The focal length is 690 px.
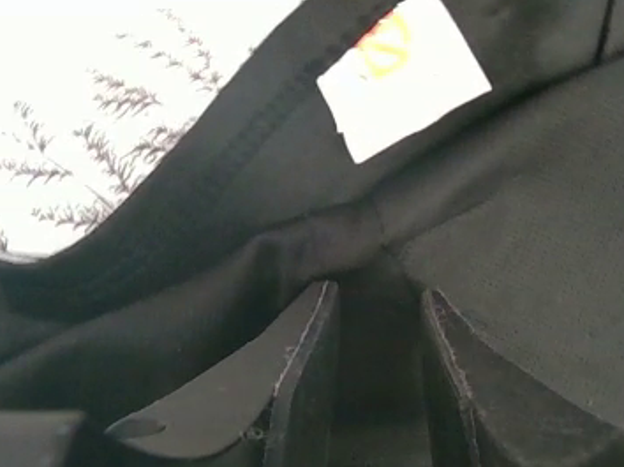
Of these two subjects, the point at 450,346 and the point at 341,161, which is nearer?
the point at 450,346

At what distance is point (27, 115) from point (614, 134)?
130mm

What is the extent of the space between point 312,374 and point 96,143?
0.08 m

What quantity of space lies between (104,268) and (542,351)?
10.2 centimetres

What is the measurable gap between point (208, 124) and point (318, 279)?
4.1cm

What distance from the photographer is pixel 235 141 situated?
0.483 feet

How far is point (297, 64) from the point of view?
0.15 metres

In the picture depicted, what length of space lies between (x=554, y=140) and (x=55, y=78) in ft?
0.36

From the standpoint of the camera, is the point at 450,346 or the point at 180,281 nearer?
the point at 450,346

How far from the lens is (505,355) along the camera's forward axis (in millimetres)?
163

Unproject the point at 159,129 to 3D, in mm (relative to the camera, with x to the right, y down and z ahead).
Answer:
(-31, -21, 145)

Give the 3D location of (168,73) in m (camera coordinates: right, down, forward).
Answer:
(-0.029, -0.033, 0.144)

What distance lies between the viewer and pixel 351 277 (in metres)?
0.15

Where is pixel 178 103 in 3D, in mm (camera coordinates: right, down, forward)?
(-27, -27, 145)

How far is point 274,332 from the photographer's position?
0.12 meters

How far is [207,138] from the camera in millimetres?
146

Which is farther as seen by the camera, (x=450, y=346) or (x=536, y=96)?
(x=536, y=96)

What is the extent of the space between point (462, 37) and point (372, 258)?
0.05m

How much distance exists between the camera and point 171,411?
0.270 feet

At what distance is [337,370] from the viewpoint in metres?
0.16

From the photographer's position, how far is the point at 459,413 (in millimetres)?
80
